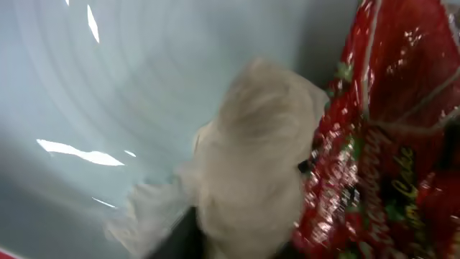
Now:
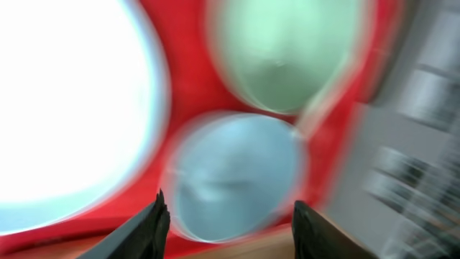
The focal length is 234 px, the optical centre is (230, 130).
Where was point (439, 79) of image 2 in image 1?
out of view
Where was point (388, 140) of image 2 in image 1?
out of view
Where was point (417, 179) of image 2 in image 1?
out of view
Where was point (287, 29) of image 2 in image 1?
out of view
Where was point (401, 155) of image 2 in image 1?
out of view
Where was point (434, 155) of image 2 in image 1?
out of view
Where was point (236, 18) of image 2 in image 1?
out of view
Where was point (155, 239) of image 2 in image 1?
on the gripper
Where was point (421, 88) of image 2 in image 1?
out of view
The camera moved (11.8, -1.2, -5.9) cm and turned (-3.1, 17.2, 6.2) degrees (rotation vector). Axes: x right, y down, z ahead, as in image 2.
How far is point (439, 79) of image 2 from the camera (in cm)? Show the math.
In image 1: out of view, so can't triangulate
Depth by eye ~ 21.1 cm
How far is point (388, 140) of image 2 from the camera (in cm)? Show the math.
In image 1: out of view, so can't triangulate
Depth by eye ~ 24.8 cm
